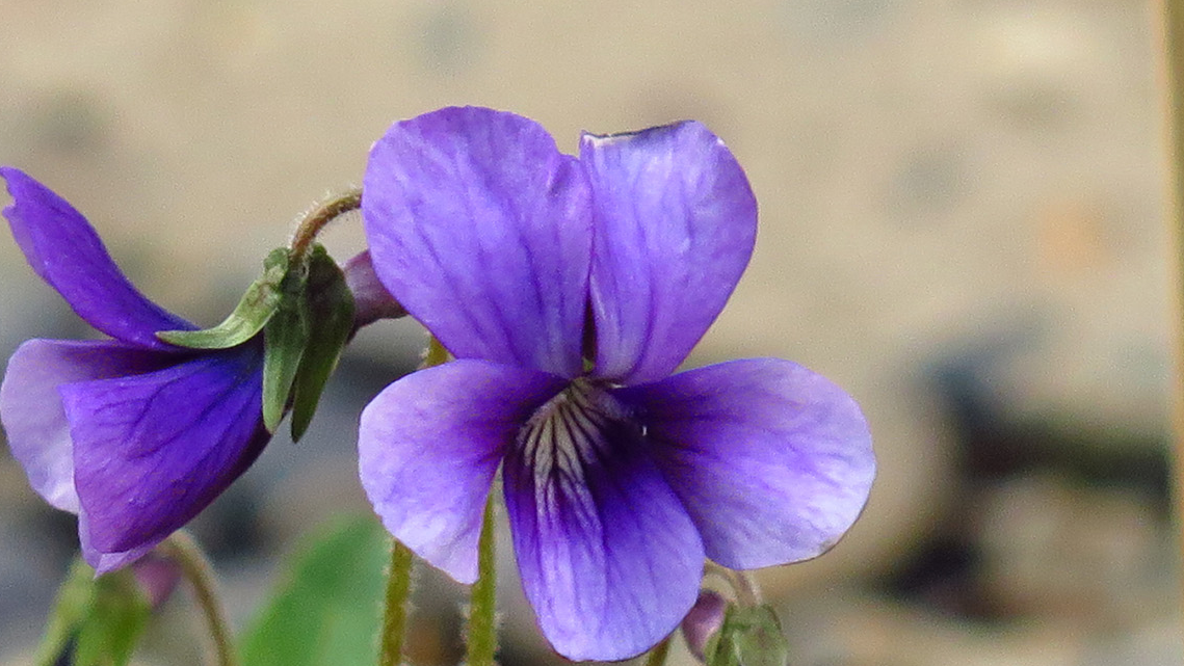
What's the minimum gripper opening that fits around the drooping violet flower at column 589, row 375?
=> 21 mm
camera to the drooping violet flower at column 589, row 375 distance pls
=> 118 mm
